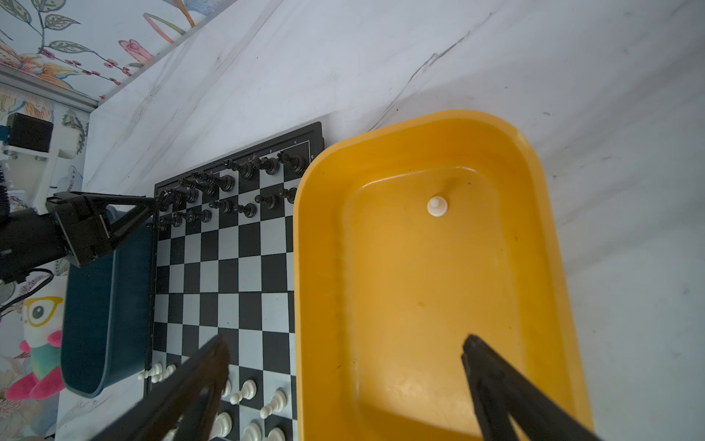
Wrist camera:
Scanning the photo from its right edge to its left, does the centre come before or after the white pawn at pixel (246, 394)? before
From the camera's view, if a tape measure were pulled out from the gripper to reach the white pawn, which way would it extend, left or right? left
